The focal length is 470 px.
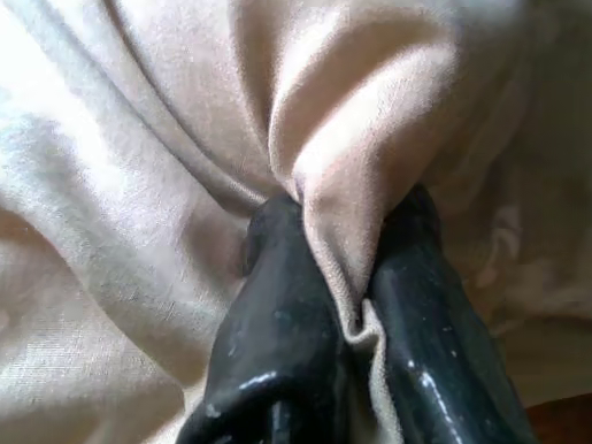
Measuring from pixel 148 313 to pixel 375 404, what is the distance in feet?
0.140

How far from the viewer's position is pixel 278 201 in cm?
7.2

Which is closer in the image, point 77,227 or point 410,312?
point 410,312

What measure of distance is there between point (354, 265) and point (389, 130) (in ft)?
0.062

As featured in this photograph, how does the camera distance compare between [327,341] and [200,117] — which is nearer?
[327,341]

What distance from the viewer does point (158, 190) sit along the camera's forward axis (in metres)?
0.084

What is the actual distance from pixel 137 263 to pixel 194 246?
0.033 ft

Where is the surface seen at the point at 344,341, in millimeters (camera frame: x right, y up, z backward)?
(6, -15, -57)

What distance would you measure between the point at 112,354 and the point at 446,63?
78 millimetres

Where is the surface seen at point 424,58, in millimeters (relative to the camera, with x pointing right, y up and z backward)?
(18, 23, -63)

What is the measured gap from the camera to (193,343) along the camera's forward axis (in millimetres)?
81

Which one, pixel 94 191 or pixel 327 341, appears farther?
pixel 94 191

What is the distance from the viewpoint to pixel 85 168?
0.085m

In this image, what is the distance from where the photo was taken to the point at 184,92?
0.287 feet

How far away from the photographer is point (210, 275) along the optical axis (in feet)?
0.270

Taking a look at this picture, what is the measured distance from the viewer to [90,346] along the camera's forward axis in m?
0.089

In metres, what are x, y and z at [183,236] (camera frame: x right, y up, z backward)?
(-0.020, -0.003, -0.083)

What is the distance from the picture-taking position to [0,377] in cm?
8.9

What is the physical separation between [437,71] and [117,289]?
0.062 metres

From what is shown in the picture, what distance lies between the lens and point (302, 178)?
6.7 cm
